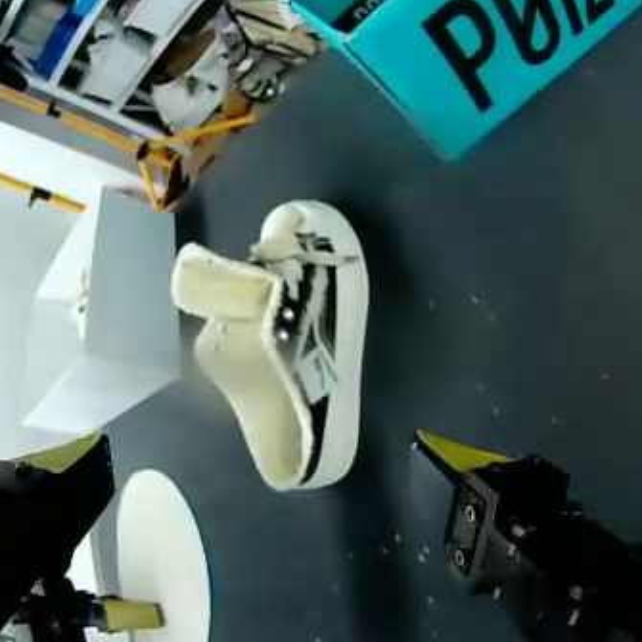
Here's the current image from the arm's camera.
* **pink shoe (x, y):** Not in the image
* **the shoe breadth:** 13.8 cm
